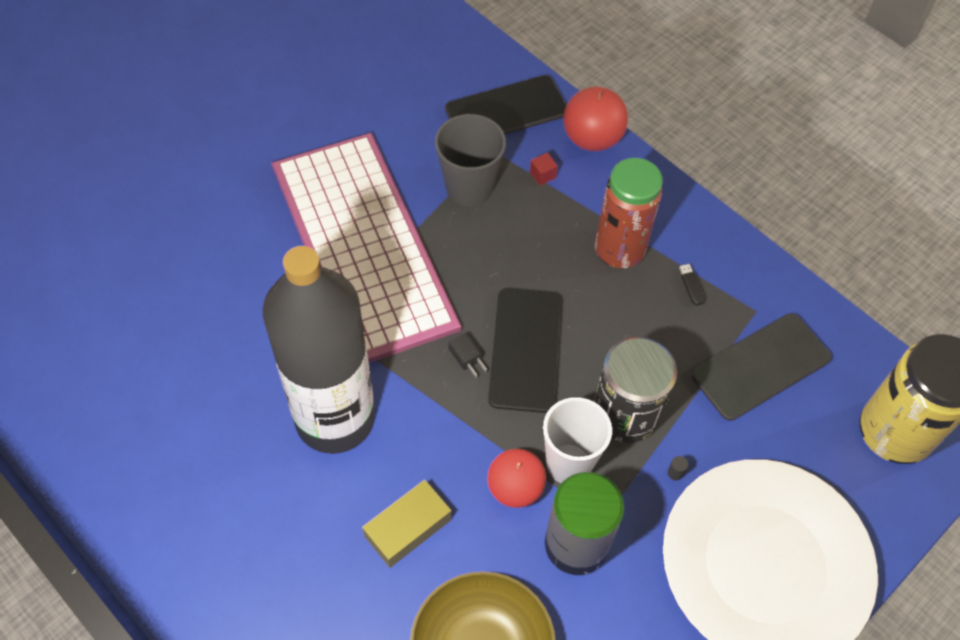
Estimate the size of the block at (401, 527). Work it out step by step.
True span ≈ 8.3 cm
Endpoints: (374, 549), (439, 498)
Span in pixels = √((439 − 374)² + (549 − 498)²) = 83 px
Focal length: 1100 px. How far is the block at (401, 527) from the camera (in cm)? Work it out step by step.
Depth = focal length × true span / span in pixels = 1100 × 8.3 / 83 = 110.0 cm
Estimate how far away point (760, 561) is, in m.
1.12
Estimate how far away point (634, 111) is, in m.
2.33
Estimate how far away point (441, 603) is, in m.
1.07
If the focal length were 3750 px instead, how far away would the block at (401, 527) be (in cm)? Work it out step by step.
Depth = focal length × true span / span in pixels = 3750 × 8.3 / 83 = 375.0 cm
